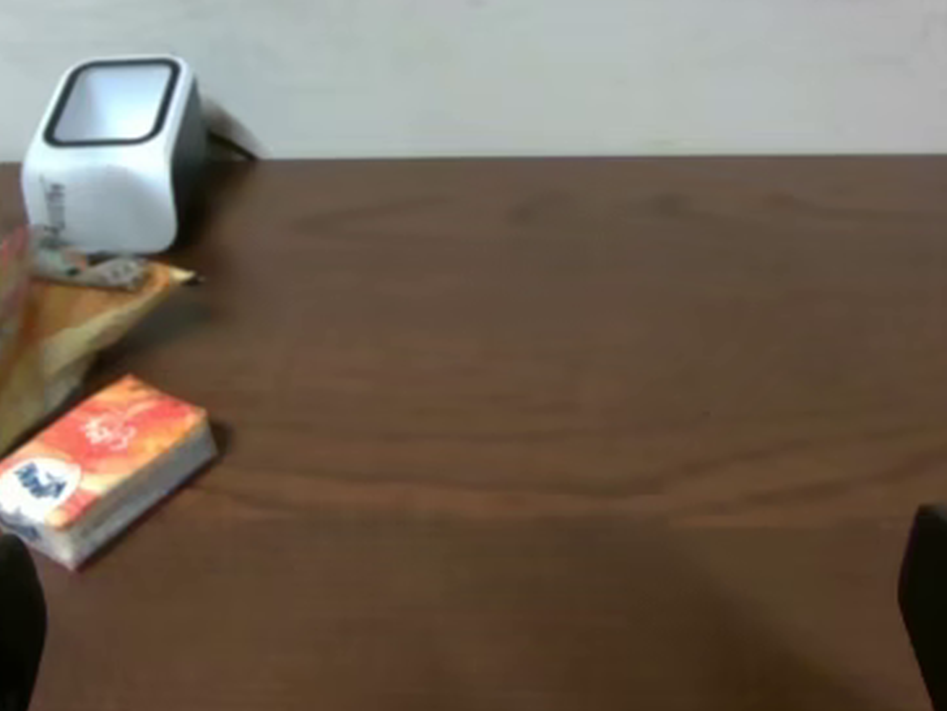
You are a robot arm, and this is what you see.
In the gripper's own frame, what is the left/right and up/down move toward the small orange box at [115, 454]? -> 12.7 cm to the left; 11.3 cm down.
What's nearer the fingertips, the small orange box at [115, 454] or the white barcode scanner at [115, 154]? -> The small orange box.
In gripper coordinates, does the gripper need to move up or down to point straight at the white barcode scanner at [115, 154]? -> Down.
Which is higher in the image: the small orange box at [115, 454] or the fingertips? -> The small orange box at [115, 454].
